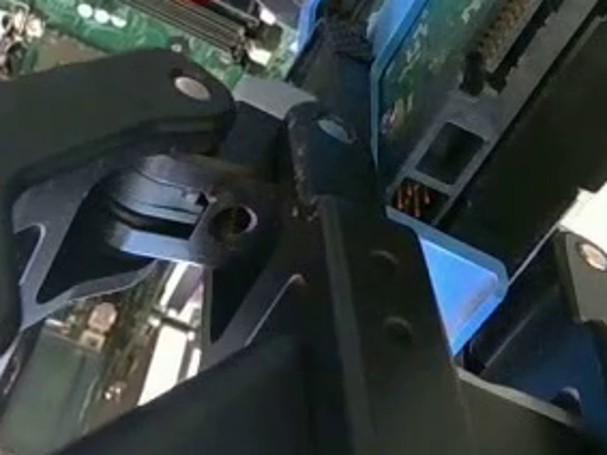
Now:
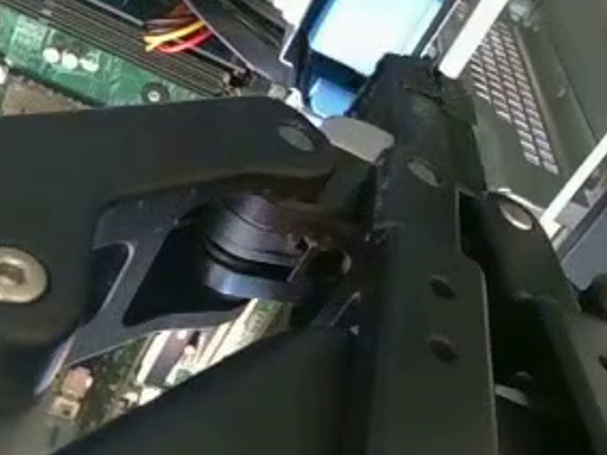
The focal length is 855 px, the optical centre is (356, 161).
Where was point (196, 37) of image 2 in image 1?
out of view
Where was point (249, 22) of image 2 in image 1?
out of view
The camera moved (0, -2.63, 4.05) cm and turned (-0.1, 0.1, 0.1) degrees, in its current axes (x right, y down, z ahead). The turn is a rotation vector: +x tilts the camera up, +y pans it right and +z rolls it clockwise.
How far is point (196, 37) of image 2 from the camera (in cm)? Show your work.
Same point in image 1: out of view, so can't triangulate
Estimated depth ≈ 28.2 cm
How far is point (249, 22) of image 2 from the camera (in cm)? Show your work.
Same point in image 1: out of view, so can't triangulate
Estimated depth ≈ 27.3 cm
